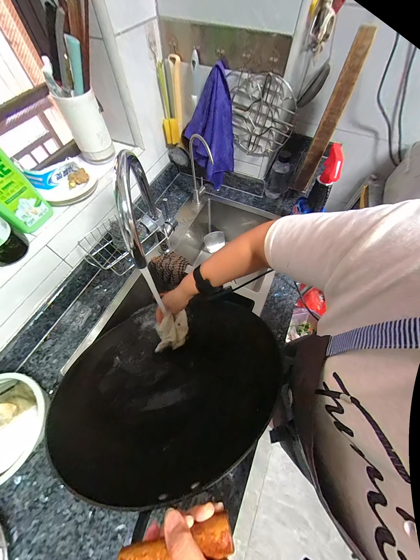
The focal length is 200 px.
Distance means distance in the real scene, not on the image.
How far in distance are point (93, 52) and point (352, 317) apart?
770mm

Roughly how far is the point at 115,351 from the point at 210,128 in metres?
0.755

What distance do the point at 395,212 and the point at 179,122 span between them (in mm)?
763

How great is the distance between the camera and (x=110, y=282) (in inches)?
24.21

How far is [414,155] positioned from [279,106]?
1.916 feet

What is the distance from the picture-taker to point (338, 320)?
9.16 inches

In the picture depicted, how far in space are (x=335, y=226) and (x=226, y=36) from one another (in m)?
0.609

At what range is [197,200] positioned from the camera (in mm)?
776

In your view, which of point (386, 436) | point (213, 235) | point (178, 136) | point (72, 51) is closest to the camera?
point (386, 436)

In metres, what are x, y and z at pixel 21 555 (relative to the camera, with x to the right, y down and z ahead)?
(-0.341, 0.499, 0.359)

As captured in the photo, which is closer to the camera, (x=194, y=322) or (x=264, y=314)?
(x=264, y=314)

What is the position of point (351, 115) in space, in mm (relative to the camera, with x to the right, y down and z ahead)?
(492, -575, 690)

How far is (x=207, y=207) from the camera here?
840 mm

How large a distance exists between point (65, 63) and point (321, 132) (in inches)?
22.99

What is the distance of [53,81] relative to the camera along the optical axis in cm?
42.8

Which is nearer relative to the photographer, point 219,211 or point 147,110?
point 147,110

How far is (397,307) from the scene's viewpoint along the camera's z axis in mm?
170

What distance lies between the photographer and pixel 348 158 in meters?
0.939

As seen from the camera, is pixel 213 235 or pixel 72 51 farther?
pixel 213 235

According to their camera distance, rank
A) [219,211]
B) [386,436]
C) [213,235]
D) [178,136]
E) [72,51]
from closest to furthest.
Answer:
[386,436]
[72,51]
[178,136]
[213,235]
[219,211]

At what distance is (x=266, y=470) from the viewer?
3.493 ft

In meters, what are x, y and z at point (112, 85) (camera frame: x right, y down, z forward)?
(-0.254, -0.509, 0.518)

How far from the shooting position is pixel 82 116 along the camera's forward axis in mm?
479
